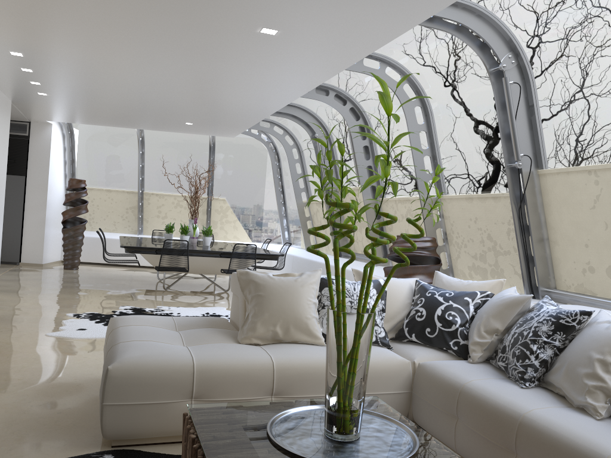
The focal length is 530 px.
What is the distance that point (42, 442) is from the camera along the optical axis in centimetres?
284

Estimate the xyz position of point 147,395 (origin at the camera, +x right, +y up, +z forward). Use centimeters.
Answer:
(-84, -88, 280)

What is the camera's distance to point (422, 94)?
620cm

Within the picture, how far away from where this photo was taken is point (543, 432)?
2.36 metres

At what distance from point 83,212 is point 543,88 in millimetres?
8834

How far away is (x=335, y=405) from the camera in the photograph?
6.93 ft

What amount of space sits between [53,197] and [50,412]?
28.9ft

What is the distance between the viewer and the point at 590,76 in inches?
164

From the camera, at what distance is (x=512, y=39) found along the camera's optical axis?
4634 millimetres

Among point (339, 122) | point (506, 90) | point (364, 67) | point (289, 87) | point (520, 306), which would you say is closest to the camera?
point (520, 306)

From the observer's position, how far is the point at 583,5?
3936mm

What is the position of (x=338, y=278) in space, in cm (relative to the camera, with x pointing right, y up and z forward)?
(13, -20, 210)

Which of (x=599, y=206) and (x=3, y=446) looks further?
(x=599, y=206)

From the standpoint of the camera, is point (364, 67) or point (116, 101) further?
point (116, 101)

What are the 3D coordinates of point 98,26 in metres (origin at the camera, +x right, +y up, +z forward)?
(-1.86, 1.82, 4.75)

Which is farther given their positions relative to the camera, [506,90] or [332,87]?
[332,87]

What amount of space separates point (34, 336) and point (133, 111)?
15.3 feet

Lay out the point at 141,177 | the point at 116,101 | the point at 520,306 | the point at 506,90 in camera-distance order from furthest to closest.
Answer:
the point at 141,177 → the point at 116,101 → the point at 506,90 → the point at 520,306

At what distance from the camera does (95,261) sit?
11.8m

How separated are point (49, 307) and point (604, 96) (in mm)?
6336

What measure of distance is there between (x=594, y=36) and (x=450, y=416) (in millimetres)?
3057

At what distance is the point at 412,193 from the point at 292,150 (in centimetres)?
407

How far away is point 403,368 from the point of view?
334 centimetres
